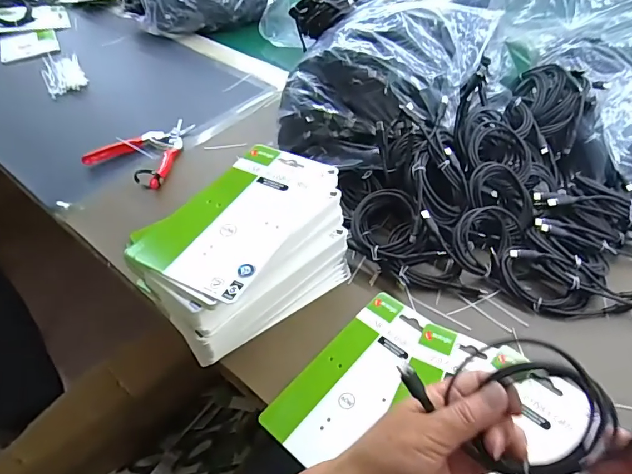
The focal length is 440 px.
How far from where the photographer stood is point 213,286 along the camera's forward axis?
0.356 meters

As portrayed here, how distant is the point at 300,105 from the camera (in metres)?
0.579

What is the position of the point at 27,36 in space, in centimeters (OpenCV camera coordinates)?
(-58.5, -40.8, 95.9)

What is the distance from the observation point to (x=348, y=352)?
42.6 cm

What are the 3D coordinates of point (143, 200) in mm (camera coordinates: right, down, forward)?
(-225, -49, 604)

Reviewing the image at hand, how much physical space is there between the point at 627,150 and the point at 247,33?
2.509 ft

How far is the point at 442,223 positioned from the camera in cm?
47.7

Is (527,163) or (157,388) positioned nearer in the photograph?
(527,163)

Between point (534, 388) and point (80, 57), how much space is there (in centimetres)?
94.8

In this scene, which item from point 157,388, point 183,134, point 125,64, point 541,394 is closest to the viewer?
point 541,394

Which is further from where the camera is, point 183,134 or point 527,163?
point 183,134

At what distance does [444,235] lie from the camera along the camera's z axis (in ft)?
1.522

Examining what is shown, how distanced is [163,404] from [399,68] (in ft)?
2.759

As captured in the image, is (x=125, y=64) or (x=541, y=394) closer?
(x=541, y=394)

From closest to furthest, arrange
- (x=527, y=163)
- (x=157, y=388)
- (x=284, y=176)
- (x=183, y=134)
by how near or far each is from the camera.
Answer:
(x=284, y=176)
(x=527, y=163)
(x=183, y=134)
(x=157, y=388)

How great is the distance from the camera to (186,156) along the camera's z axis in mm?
658

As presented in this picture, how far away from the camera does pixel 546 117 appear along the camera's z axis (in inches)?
22.48

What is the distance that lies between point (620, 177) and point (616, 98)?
0.097 metres

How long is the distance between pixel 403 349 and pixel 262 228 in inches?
6.98

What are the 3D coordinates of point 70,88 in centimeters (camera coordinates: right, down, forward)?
(-42.6, -26.0, 81.4)

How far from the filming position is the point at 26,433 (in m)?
0.710

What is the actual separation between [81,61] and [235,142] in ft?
1.360

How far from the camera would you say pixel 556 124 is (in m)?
0.556
